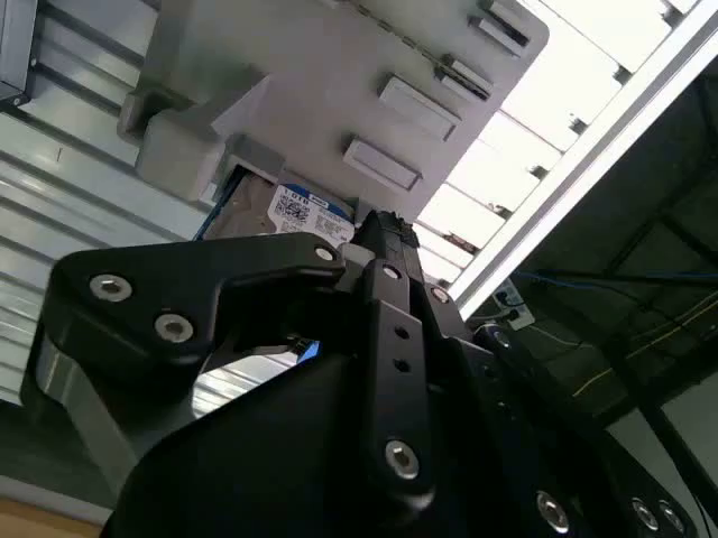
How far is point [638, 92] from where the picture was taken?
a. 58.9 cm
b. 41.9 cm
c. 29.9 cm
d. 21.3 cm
c
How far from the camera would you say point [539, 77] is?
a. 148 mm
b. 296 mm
b
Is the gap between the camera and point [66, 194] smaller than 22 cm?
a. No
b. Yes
a
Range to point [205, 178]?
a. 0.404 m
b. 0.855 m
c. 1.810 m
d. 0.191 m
d
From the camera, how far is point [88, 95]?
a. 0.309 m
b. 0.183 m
a
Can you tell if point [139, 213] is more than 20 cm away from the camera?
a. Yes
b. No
a
